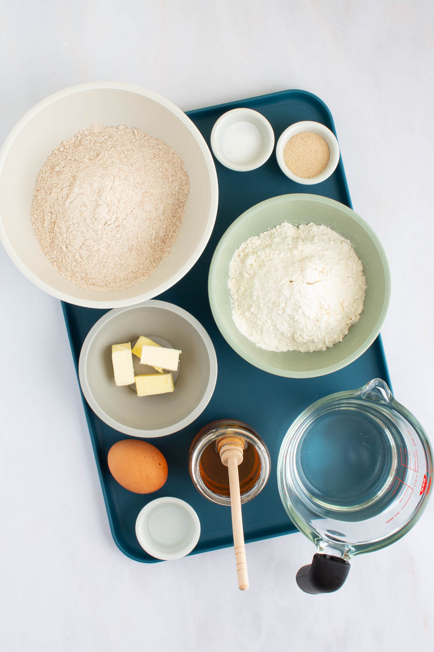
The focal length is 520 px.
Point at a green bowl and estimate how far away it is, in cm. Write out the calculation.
Position in the image: (303, 216)
Opposite edges: (284, 195), (323, 374)
Size in pixels = sqrt((323 - 284)^2 + (374 - 195)^2) = 183 px
Physical size ≈ 17.1 cm
Distance = focal length * physical size / size in pixels = 520 * 17.1 / 183 = 48.6 cm
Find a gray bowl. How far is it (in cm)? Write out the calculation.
Position in the image: (126, 397)
Opposite edges: (83, 392), (213, 347)
Size in pixels = sqrt((213 - 83)^2 + (392 - 347)^2) = 138 px
Physical size ≈ 13.4 cm
Distance = focal length * physical size / size in pixels = 520 * 13.4 / 138 = 50.5 cm
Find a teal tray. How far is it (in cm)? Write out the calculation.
Position in the image: (235, 371)
Opposite edges: (192, 554), (290, 91)
Size in pixels = sqrt((290 - 192)^2 + (554 - 91)^2) = 473 px
Physical size ≈ 48.4 cm
Distance = focal length * physical size / size in pixels = 520 * 48.4 / 473 = 53.2 cm
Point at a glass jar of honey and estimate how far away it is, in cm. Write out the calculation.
Position in the image: (218, 472)
Opposite edges: (191, 446), (267, 479)
Size in pixels = sqrt((267 - 191)^2 + (479 - 446)^2) = 83 px
Physical size ≈ 8.1 cm
Distance = focal length * physical size / size in pixels = 520 * 8.1 / 83 = 50.7 cm
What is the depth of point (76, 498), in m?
0.565
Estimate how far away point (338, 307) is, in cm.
48.2
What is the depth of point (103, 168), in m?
0.465
